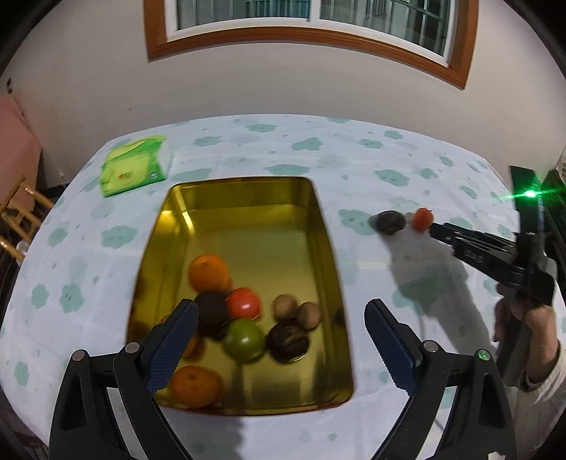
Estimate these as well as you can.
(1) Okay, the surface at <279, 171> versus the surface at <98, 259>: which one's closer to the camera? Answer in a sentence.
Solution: Weighing the surface at <279, 171> against the surface at <98, 259> for camera distance, the nearer is the surface at <98, 259>.
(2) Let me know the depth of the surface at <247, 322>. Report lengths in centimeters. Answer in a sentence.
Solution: From the viewpoint of this photo, the surface at <247, 322> is 16.4 centimetres away.
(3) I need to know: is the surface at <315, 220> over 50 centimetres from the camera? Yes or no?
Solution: No
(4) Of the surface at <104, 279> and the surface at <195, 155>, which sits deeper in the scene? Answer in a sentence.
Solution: When the surface at <104, 279> and the surface at <195, 155> are compared by camera distance, the farther is the surface at <195, 155>.
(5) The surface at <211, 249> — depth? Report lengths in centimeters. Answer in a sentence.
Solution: The surface at <211, 249> is at a depth of 24.4 centimetres.
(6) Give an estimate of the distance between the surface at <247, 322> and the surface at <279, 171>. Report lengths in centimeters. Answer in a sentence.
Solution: The actual distance between the surface at <247, 322> and the surface at <279, 171> is close to 24.9 centimetres.
